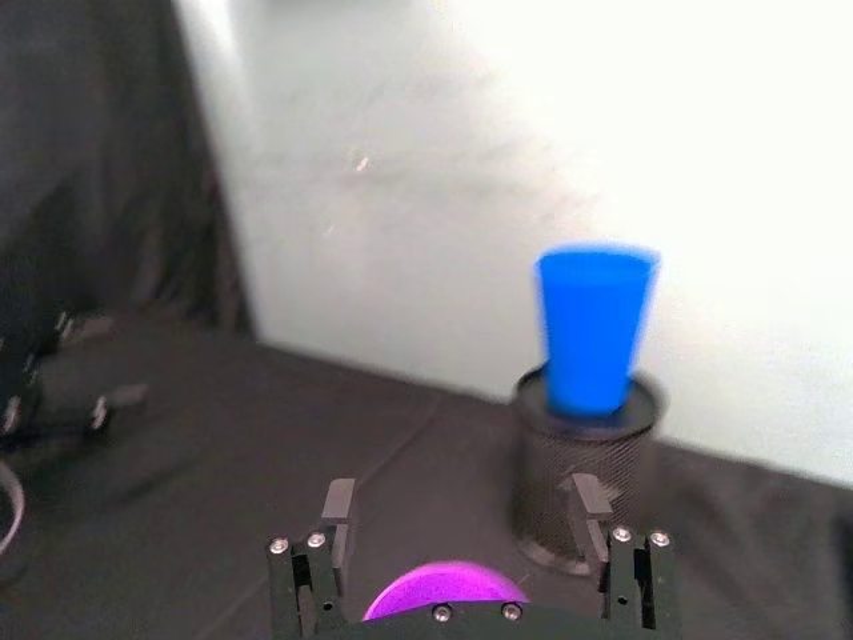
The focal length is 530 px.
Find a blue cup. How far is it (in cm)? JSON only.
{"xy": [593, 287], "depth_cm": 25.7}
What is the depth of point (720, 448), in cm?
70.6
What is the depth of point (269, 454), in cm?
43.3
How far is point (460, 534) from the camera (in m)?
0.339
